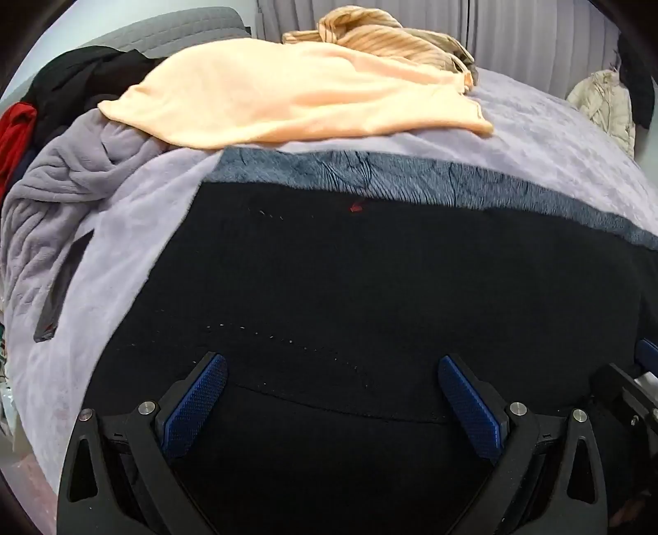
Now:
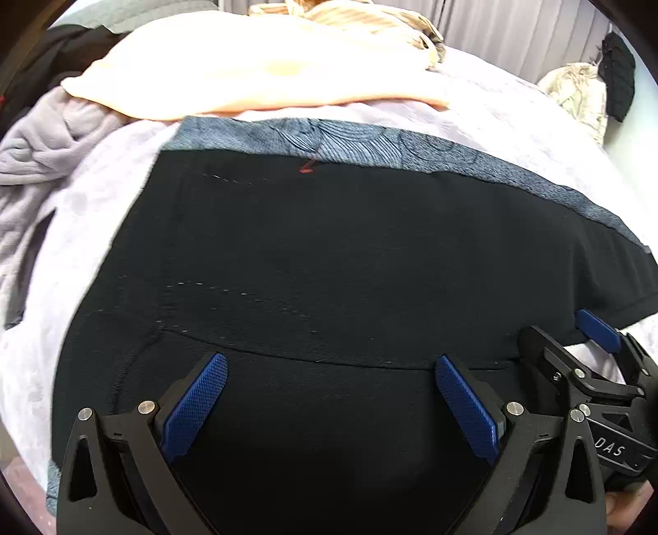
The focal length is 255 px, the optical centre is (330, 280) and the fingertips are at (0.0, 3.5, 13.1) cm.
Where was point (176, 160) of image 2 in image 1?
[218, 192]
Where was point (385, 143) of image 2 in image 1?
[437, 178]
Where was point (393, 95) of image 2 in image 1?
[437, 123]
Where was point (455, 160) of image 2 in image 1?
[507, 194]
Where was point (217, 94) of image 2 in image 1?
[258, 122]
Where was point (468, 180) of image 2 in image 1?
[521, 214]
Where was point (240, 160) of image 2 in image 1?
[286, 194]
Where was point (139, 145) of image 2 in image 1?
[180, 174]
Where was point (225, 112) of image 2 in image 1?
[267, 142]
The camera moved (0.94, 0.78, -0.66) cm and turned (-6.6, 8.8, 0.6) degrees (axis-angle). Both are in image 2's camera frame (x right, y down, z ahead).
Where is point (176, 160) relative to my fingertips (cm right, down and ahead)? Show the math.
Same point in image 1: (218, 192)
Lens distortion: too large to triangulate
Depth by eye ≈ 14.4 cm
Right of the camera ≈ -11.2 cm
Down from the camera ≈ -8.7 cm
Offset = (right, down, depth) - fingertips = (-11.2, -8.7, 14.4) - (0.0, 3.5, 13.1) = (-11.2, -12.2, 1.3) cm
Would the fingertips close on that exact spot? no
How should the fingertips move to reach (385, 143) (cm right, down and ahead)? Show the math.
Same point in image 1: (437, 178)
Lens distortion: too large to triangulate
Depth by eye ≈ 14.9 cm
Right of the camera ≈ 3.7 cm
Down from the camera ≈ -9.1 cm
Offset = (right, down, depth) - fingertips = (3.7, -9.1, 14.9) - (0.0, 3.5, 13.1) = (3.7, -12.6, 1.8) cm
Would the fingertips close on that exact spot? no
